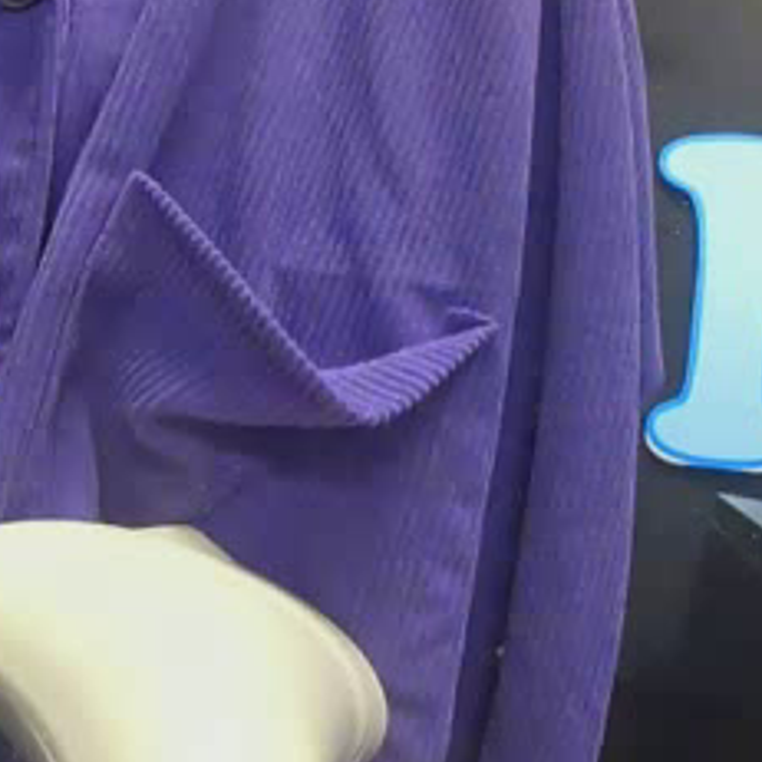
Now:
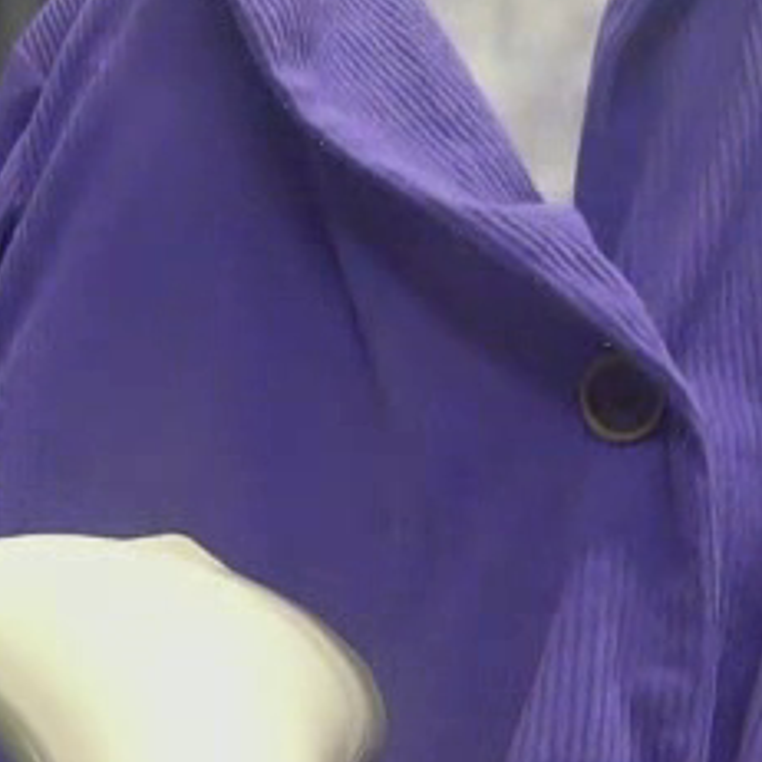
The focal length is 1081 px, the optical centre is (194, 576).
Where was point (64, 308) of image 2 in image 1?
out of view
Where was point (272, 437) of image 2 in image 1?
out of view
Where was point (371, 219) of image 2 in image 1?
out of view
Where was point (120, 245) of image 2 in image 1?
out of view
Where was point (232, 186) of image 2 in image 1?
out of view
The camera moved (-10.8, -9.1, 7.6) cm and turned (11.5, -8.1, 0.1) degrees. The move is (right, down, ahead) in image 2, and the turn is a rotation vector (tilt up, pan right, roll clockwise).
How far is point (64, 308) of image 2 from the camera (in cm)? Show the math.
Match in image 1: out of view, so can't triangulate
Depth ~ 29.5 cm
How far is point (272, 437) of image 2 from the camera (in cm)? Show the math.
Match in image 1: out of view, so can't triangulate
Depth ~ 26.8 cm
